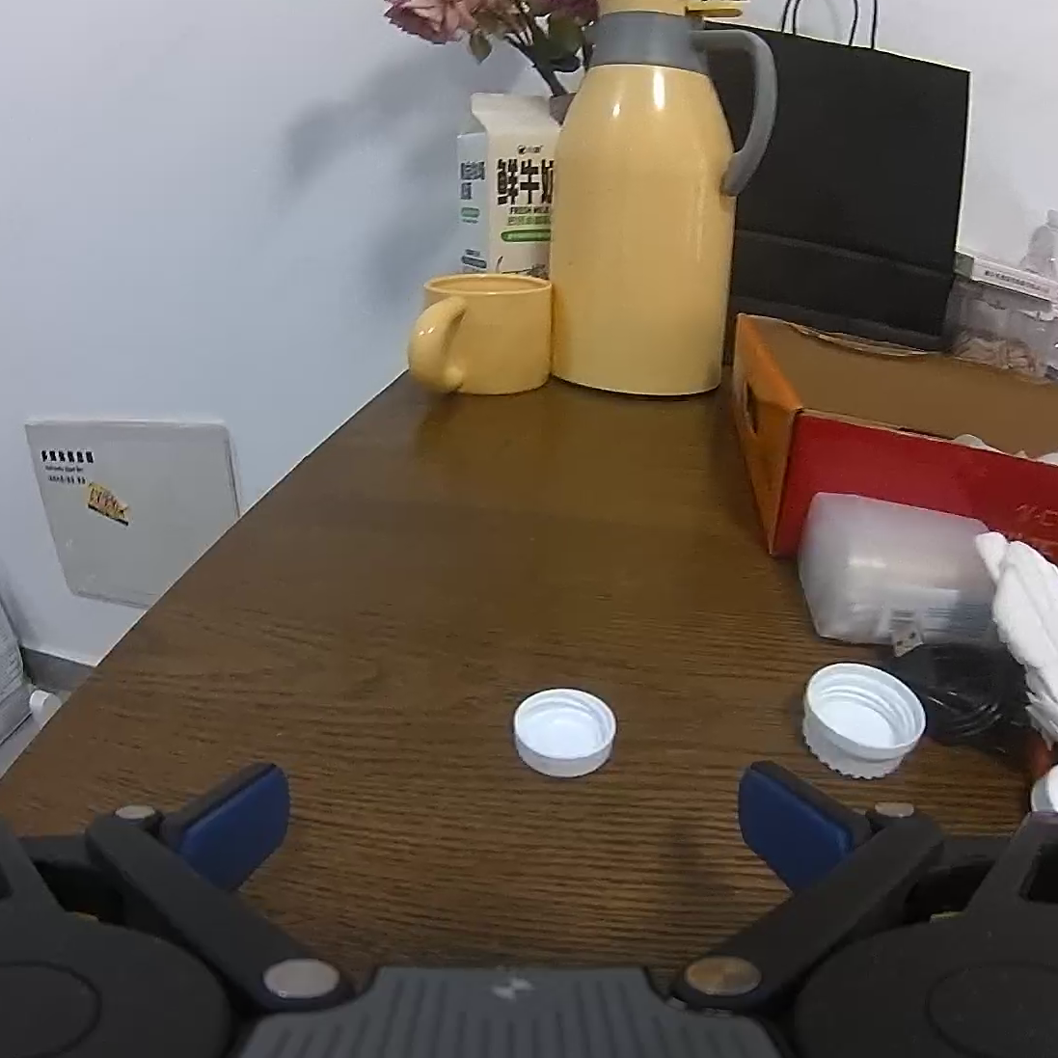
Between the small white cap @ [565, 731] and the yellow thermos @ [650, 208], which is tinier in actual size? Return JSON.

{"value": "small white cap"}

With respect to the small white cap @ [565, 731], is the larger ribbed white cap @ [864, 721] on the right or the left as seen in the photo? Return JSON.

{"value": "right"}

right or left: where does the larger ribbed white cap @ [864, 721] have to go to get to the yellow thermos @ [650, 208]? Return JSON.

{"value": "left"}

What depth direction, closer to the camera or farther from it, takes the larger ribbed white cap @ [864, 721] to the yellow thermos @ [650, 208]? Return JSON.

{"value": "farther"}

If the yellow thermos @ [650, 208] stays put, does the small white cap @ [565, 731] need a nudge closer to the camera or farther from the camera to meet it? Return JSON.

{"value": "farther"}

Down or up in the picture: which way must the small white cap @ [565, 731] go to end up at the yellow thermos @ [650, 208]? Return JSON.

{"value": "up"}

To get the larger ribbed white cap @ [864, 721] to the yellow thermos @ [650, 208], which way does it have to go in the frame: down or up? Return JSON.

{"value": "up"}

